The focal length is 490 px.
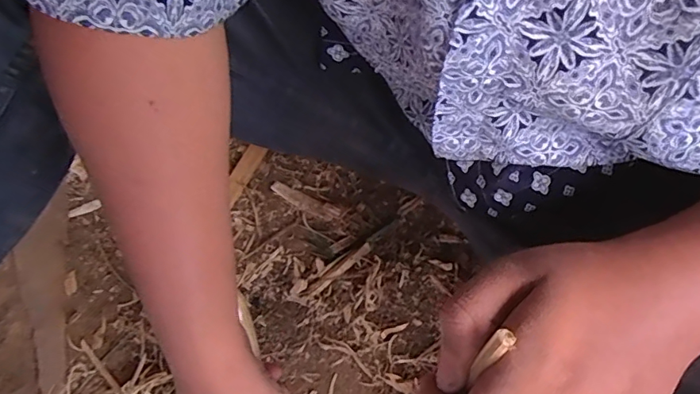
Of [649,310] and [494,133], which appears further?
[494,133]

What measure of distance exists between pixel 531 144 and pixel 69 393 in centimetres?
40.9

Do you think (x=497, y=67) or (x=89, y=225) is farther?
(x=89, y=225)

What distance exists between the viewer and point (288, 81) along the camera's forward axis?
0.351 meters

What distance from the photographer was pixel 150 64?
0.734 ft

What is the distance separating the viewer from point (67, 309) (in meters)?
0.452

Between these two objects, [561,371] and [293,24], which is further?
[293,24]

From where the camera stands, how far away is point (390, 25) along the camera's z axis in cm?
25.6

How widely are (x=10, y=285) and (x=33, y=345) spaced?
0.064 metres

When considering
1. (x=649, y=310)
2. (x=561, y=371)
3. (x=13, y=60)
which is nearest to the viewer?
(x=561, y=371)

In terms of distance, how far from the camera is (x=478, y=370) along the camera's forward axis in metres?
0.193

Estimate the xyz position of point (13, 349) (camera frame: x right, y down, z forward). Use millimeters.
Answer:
(-300, 135, 437)

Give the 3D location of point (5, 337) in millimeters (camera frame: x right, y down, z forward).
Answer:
(-311, 127, 444)

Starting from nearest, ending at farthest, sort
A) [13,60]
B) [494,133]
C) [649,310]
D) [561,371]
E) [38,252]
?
1. [561,371]
2. [649,310]
3. [494,133]
4. [13,60]
5. [38,252]

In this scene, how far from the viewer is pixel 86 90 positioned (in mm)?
226

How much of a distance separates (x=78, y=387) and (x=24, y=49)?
272 millimetres

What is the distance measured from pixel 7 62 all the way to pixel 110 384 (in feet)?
0.866

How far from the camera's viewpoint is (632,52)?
19.5 centimetres

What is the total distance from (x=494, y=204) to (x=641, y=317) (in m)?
0.118

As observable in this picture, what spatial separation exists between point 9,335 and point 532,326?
46.2 centimetres

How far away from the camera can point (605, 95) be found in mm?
209

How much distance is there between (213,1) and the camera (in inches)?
9.18

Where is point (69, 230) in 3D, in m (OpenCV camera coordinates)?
(-0.281, 0.034, 0.492)
